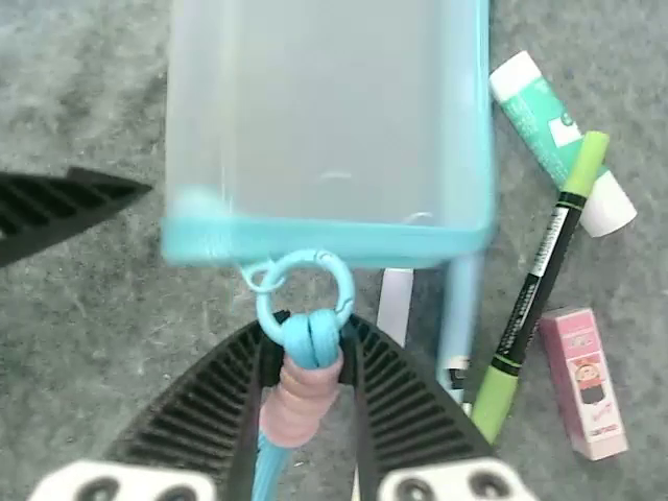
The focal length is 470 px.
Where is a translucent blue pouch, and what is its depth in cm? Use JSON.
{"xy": [325, 116], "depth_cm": 19.6}
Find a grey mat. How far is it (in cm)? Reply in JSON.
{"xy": [63, 85], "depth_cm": 18.9}
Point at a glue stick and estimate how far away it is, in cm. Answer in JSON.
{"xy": [553, 129], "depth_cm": 18.9}
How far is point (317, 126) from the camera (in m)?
0.194
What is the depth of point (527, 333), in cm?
19.0
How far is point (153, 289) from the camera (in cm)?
18.8
